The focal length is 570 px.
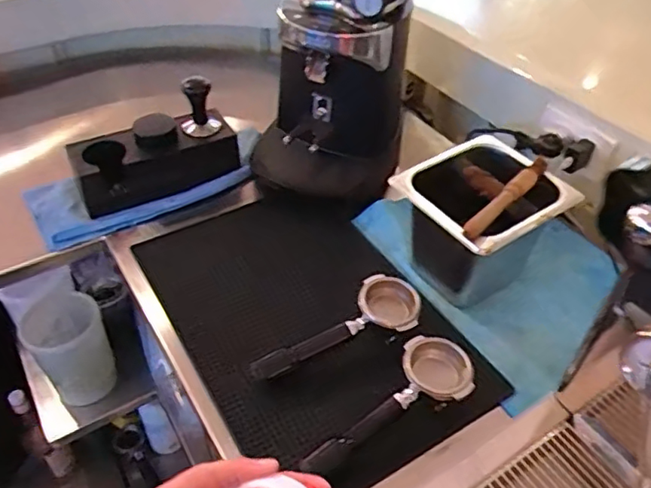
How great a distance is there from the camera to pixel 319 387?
666 mm

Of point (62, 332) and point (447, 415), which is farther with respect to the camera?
point (62, 332)

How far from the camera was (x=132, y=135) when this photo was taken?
0.862 meters

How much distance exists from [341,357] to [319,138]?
14.20 inches

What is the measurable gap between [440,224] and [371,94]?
0.908 feet

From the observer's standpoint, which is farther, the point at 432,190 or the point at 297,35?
the point at 297,35

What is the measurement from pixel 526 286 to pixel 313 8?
0.464 meters

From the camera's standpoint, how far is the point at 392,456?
1.944 ft

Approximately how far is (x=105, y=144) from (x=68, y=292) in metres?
0.360

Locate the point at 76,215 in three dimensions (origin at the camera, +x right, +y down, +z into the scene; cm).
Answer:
(-37.8, -4.4, 86.3)

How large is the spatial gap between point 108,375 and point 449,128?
80.0 cm

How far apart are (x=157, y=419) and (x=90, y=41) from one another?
2.876 feet

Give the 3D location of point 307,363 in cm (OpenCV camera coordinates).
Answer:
(-2.1, 13.7, 65.3)

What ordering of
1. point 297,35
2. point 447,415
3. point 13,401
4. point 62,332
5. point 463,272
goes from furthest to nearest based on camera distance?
point 13,401 → point 62,332 → point 297,35 → point 463,272 → point 447,415

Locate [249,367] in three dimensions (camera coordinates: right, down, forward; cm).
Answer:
(-8.4, 13.8, 63.1)

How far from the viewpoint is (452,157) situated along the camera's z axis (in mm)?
727

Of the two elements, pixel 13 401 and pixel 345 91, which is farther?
pixel 13 401

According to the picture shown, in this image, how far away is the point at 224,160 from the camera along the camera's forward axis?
892 mm

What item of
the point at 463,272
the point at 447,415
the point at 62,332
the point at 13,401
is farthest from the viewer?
the point at 13,401

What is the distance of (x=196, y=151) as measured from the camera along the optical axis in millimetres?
868

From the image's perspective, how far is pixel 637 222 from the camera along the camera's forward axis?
25.3 cm

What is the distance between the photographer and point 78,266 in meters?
1.134

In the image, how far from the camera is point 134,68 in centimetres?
120.8
